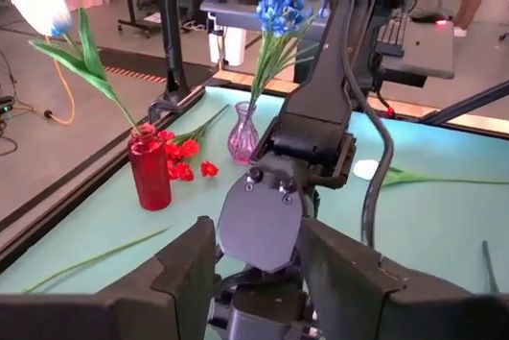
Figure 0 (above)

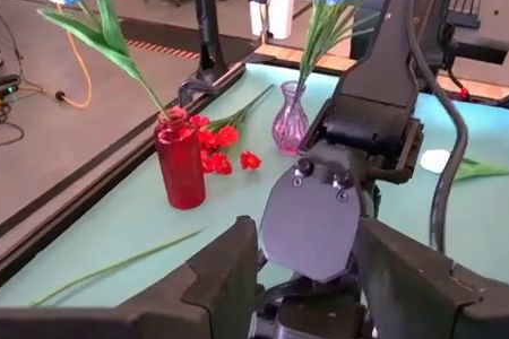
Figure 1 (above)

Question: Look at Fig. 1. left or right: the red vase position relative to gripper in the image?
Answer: left

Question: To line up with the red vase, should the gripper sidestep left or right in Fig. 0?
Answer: left

